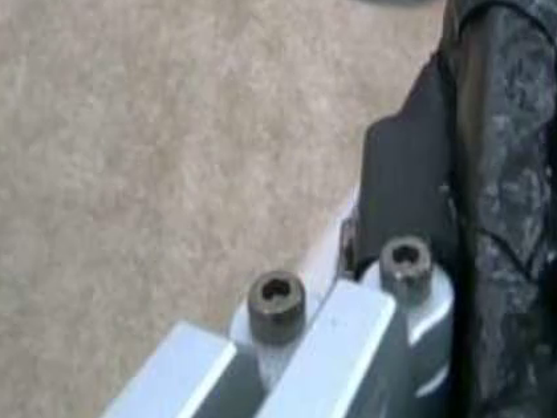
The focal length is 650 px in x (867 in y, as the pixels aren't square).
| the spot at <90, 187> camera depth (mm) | 576 |
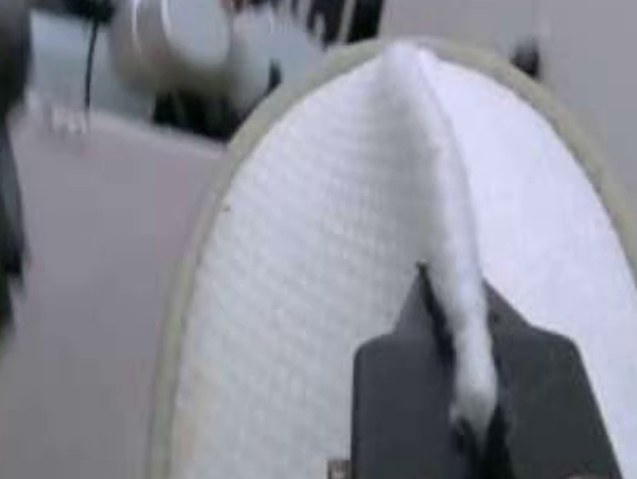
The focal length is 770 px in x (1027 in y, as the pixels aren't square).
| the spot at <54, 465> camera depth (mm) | 818 |
